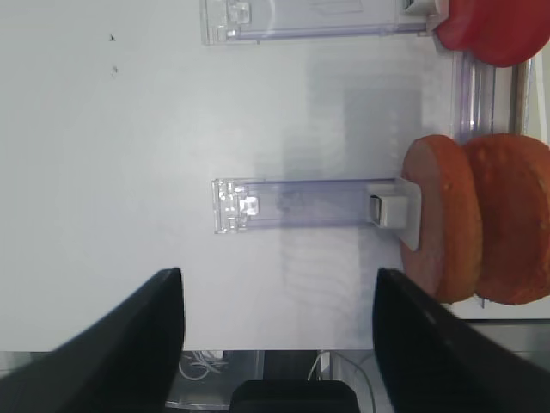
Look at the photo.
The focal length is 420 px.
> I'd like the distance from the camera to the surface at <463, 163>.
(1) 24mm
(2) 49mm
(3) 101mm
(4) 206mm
(4) 206mm
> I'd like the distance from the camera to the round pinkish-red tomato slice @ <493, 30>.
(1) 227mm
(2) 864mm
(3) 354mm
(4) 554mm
(1) 227mm
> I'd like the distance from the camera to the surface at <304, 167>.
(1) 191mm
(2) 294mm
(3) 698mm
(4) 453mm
(2) 294mm
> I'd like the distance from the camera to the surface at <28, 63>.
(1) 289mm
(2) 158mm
(1) 289mm
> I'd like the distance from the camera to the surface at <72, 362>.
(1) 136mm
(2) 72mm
(2) 72mm
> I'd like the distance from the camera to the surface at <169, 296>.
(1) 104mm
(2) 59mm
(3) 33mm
(1) 104mm
